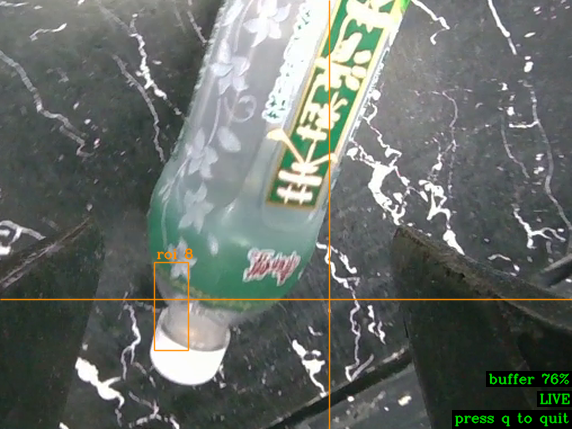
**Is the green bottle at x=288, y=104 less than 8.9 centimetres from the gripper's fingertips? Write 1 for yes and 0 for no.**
1

